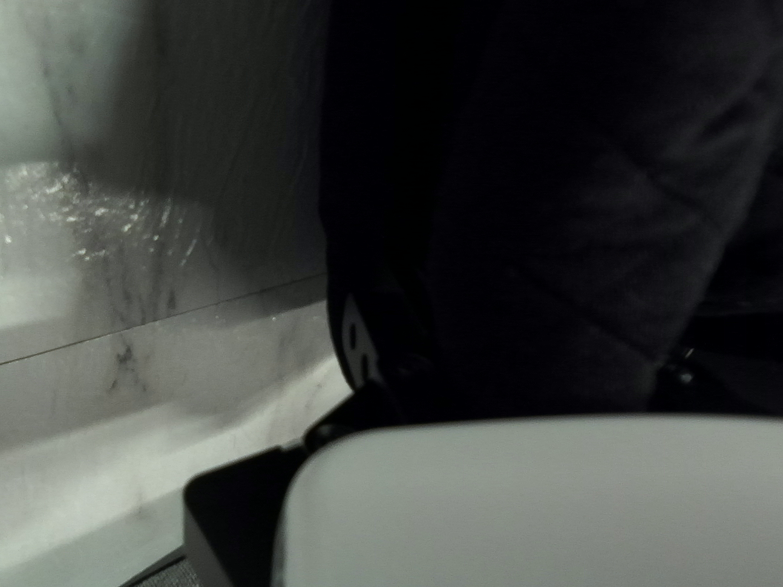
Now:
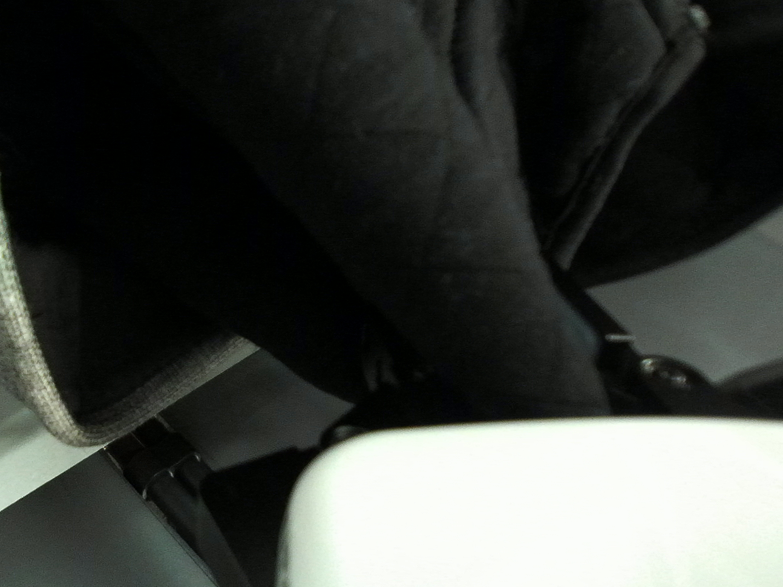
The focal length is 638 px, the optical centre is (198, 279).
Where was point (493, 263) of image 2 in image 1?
moved
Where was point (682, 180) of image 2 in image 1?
out of view
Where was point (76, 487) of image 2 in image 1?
out of view
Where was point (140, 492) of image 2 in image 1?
out of view
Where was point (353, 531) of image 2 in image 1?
on the gripper
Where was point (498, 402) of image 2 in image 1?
on the gripper
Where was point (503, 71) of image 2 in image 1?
out of view
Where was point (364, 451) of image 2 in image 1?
on the gripper
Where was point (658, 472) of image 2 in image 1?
on the gripper
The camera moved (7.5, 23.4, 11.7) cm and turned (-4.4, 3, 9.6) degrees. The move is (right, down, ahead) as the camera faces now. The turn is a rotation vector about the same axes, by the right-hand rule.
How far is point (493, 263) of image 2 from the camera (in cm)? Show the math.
Same point in image 1: it moved, so can't triangulate
Depth: about 9.2 cm
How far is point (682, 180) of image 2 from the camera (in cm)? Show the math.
Same point in image 1: out of view, so can't triangulate
Depth: about 16.9 cm
